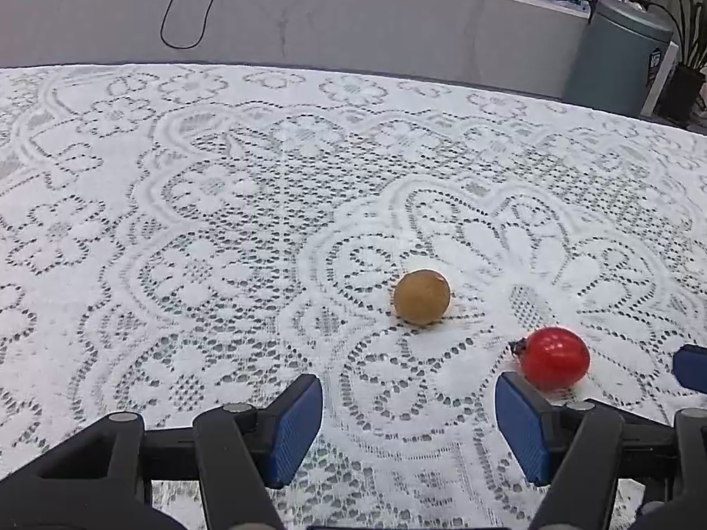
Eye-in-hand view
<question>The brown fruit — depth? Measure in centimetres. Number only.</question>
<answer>24.7</answer>
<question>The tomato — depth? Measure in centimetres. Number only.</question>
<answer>22.7</answer>
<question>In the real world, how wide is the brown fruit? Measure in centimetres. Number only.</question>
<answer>2.8</answer>
